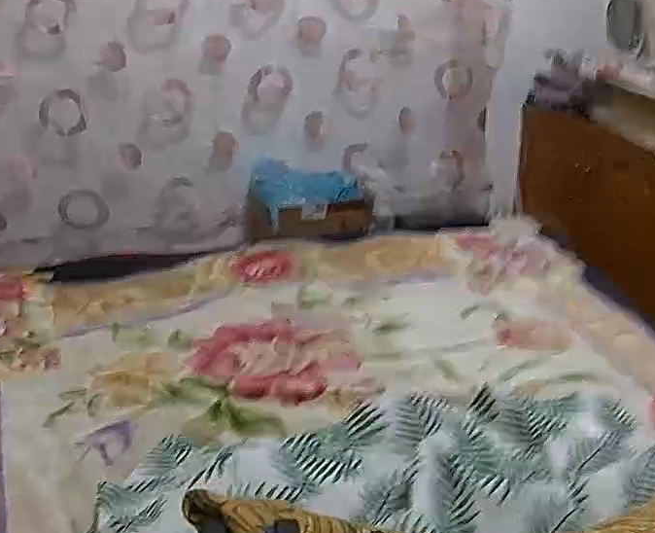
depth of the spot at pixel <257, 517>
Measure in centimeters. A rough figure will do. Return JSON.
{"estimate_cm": 11}
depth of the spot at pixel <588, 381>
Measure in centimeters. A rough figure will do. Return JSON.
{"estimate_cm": 89}
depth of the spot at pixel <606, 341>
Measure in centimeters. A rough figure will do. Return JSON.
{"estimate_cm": 102}
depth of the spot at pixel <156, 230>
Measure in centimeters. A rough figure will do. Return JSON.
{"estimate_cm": 185}
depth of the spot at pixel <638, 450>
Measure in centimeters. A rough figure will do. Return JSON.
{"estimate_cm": 71}
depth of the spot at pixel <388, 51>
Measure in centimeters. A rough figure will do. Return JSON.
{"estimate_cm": 187}
